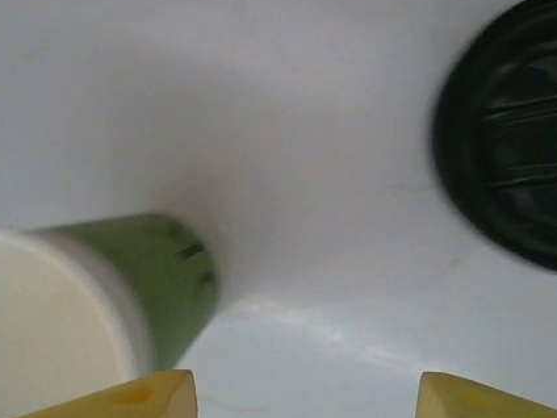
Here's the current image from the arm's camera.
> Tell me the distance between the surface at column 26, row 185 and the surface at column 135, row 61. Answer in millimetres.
approximately 95 mm
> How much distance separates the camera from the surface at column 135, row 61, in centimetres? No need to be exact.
approximately 26 cm
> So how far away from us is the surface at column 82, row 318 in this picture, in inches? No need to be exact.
approximately 6 in
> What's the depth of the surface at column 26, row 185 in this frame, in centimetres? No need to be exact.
approximately 28 cm
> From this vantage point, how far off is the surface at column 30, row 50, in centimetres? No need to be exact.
approximately 27 cm
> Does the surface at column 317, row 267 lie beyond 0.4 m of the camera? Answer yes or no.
no
